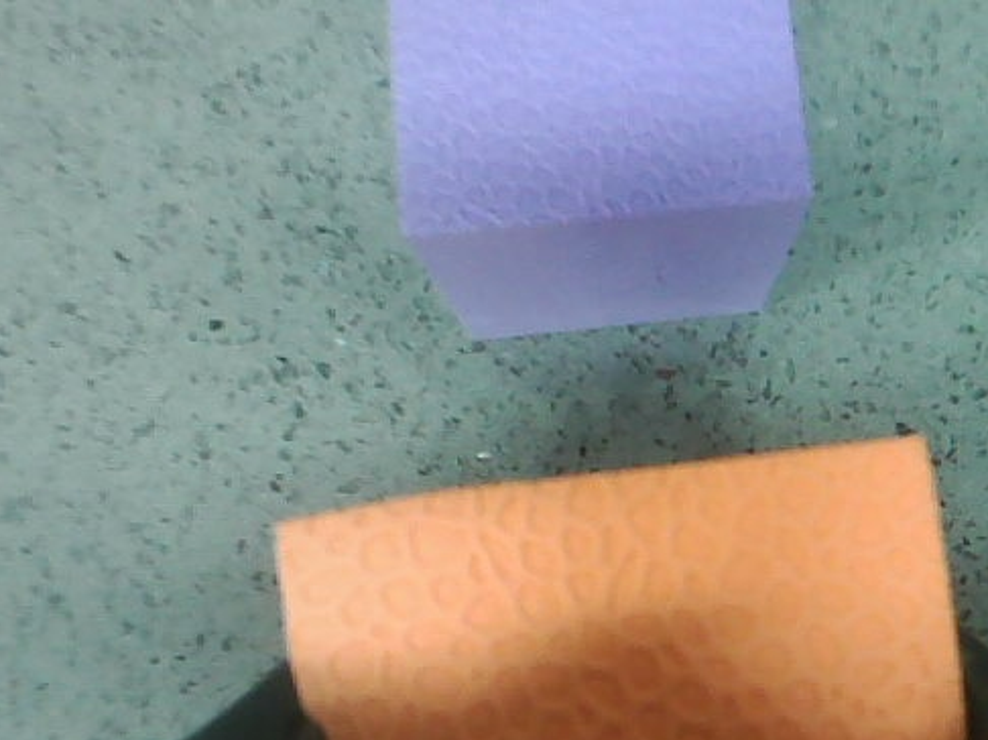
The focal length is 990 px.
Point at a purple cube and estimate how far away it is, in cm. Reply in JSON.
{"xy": [604, 161], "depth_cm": 14.5}
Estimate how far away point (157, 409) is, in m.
0.202
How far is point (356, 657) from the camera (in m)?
0.091
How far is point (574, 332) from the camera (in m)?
0.203
